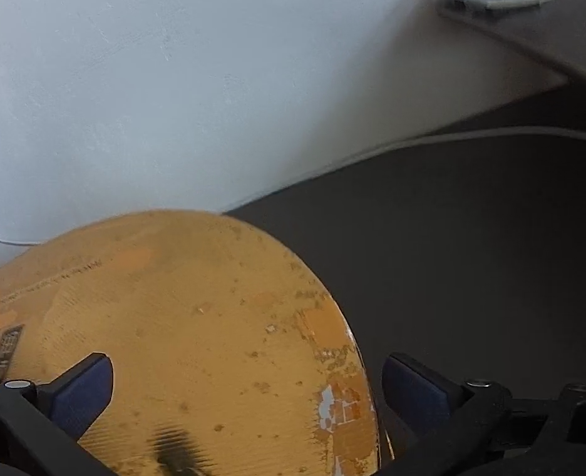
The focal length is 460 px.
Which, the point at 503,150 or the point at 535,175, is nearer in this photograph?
the point at 535,175

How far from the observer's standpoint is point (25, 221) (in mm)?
465

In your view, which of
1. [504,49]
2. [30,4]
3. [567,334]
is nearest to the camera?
[567,334]

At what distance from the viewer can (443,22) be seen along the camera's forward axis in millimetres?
397

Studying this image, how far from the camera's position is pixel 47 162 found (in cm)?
42.9

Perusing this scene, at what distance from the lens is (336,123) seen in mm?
448

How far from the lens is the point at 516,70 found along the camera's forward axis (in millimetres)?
430

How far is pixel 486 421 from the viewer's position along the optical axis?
0.08 meters

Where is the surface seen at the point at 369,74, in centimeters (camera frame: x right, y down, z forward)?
(7.5, -15.5, 42.2)

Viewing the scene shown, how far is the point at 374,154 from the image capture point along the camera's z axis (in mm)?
464

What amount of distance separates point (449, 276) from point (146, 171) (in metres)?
0.31

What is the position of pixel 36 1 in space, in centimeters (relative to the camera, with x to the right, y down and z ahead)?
(-22.7, -21.8, 33.6)

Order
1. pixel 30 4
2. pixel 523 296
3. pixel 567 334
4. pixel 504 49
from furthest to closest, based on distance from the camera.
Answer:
pixel 504 49, pixel 30 4, pixel 523 296, pixel 567 334

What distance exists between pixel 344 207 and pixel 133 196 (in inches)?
8.62

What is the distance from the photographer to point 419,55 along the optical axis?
41.4 cm

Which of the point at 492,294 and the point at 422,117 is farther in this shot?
the point at 422,117

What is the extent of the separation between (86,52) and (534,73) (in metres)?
0.45

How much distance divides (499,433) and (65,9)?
1.432 ft

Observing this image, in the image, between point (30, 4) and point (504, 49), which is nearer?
point (30, 4)

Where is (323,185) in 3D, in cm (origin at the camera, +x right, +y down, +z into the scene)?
(3.1, -5.1, 45.5)

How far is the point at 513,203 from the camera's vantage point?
1.107ft

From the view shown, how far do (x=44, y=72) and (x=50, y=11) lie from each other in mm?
61

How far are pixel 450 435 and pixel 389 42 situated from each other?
40.2cm
